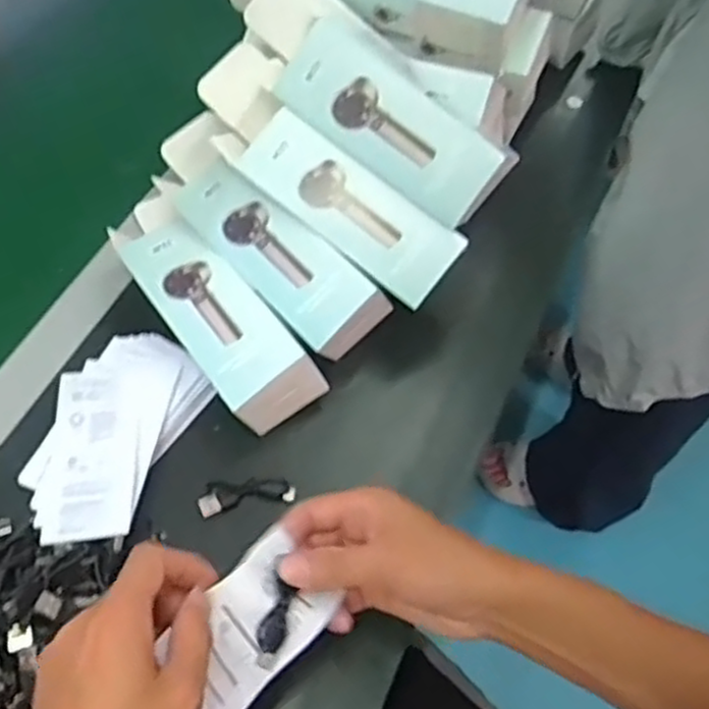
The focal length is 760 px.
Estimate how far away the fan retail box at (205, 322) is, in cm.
53.8
